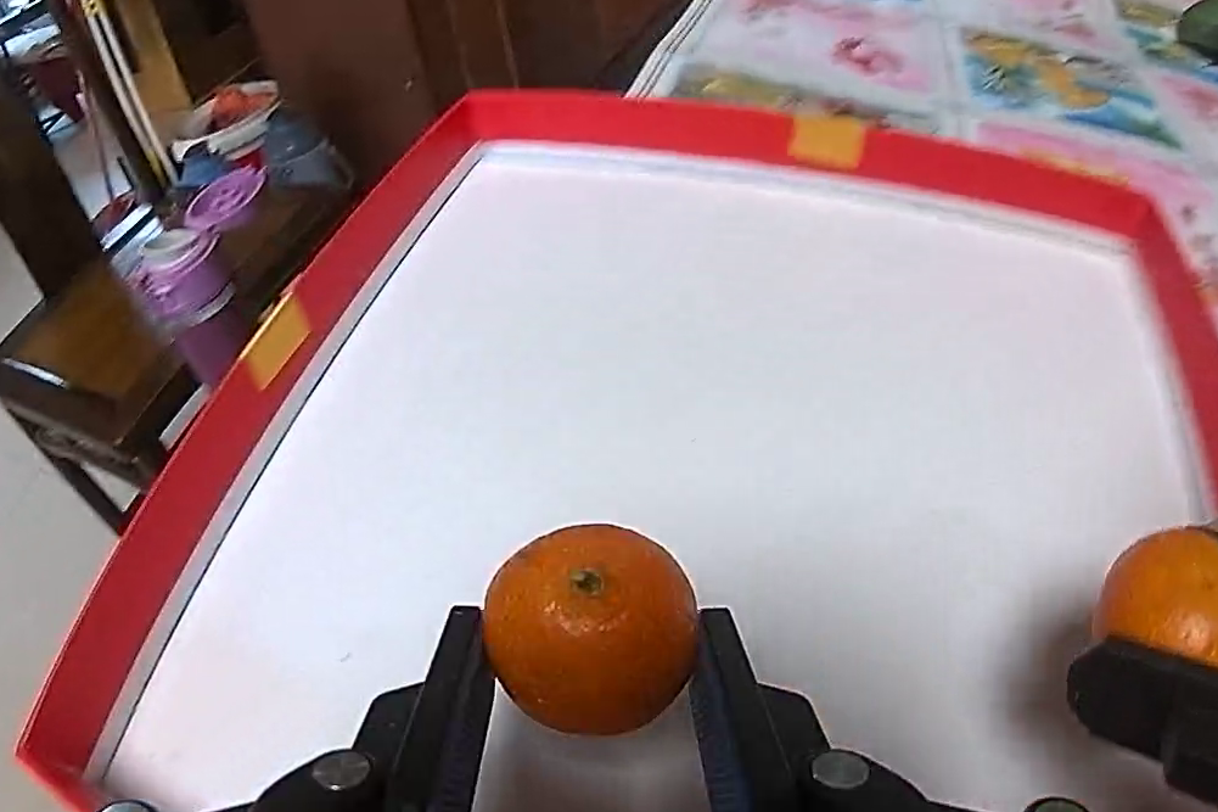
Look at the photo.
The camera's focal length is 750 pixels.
width of the orange at pixel <588, 619>? Round it.
=> about 0.03 m
Say the depth of the red-rimmed white tray. Round it.
=> about 0.18 m
For the log: distance between the orange at pixel <588, 619> and the red-rimmed white tray at pixel <892, 382>? Round it.
=> about 0.12 m
Give me the depth of the orange at pixel <588, 619>. Round it.
=> about 0.10 m
